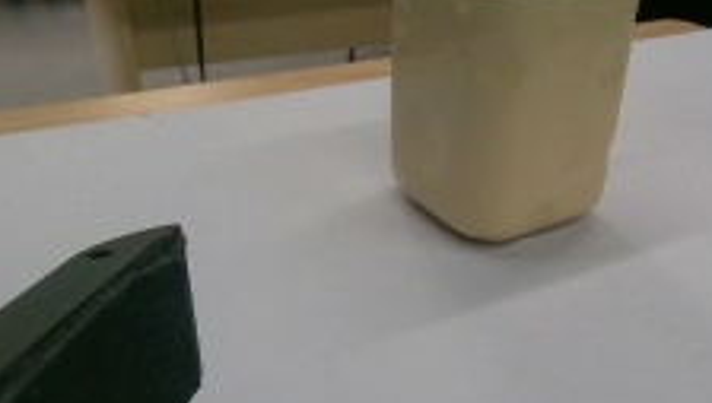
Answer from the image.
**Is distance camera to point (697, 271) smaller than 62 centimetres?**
yes

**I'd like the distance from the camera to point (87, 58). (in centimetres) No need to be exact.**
292

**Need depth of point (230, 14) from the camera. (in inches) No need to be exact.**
66

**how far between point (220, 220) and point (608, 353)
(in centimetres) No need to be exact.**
18

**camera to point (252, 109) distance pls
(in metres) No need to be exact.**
0.45

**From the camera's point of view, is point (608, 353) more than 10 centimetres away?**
yes

